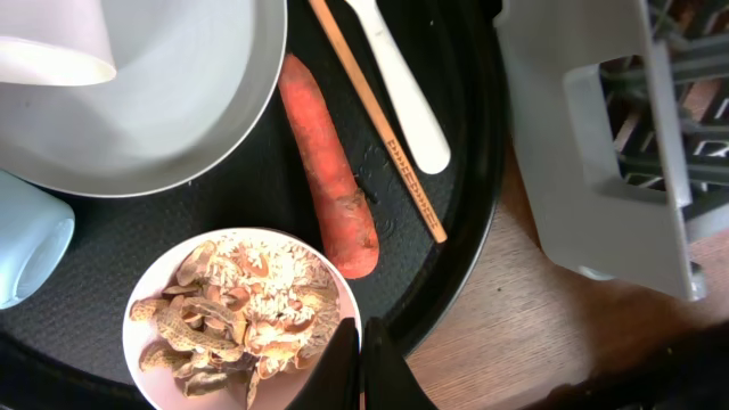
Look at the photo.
Checking alignment with the plate at 122,137: does the arm go left or right? Left.
How far is it, along the gripper's heading, from the fingertips to the light blue cup? 3.3 in.
does the gripper need to shift left to line up with the light blue cup
Write 1 for yes and 0 for no. 1
Is moving up or moving down in the wrist cam view what aims the gripper at the plate at 122,137? Up.
how far away is the plate at 122,137 from the camera in this shot 8.1 in.
